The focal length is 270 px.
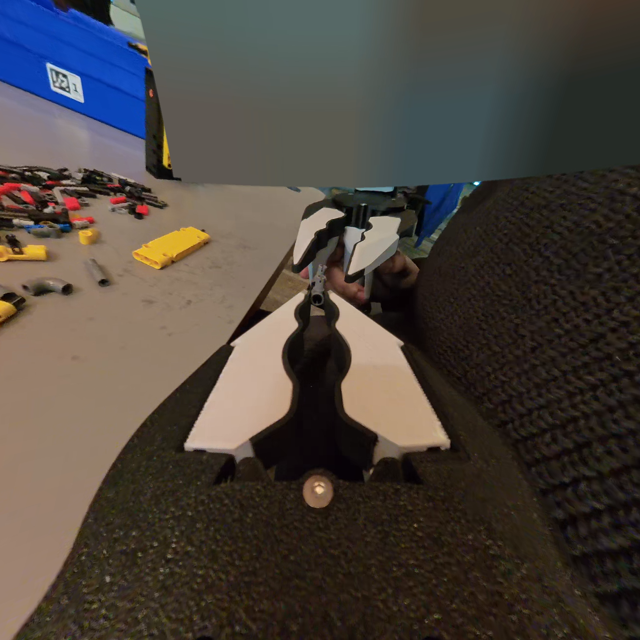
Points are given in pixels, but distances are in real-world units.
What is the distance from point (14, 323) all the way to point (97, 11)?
2.359m

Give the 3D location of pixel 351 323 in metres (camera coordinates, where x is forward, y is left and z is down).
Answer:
(0.107, -0.013, 0.001)

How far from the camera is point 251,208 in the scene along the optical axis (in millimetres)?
380

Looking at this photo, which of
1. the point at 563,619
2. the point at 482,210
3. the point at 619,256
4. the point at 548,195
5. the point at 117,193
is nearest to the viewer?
the point at 563,619

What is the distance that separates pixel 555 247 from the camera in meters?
0.143

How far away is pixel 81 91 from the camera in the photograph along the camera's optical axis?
382mm

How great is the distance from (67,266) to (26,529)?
0.157 m

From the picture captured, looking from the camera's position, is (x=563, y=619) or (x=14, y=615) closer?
(x=563, y=619)

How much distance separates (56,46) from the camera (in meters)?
0.349

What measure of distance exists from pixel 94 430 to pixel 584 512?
19.8cm

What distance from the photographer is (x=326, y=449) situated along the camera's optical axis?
0.511 feet

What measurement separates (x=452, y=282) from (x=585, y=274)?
0.079 metres

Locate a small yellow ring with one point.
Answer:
(88, 236)

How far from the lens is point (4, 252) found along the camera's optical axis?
0.538 feet

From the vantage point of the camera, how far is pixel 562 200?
0.147 metres

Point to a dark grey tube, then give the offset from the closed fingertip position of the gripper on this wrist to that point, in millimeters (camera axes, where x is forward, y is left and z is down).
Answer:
(97, 272), offset (27, 149, -18)

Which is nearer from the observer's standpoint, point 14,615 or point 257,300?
point 14,615

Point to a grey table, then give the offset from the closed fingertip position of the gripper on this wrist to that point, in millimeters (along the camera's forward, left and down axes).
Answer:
(104,346), offset (-2, 121, 29)

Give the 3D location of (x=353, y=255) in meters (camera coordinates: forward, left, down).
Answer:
(0.171, -0.021, -0.041)

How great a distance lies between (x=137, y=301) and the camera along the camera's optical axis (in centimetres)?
18.3

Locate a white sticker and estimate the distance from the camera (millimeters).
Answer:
(64, 82), 375 millimeters

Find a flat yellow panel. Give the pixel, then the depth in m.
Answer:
(171, 246), 0.231 m
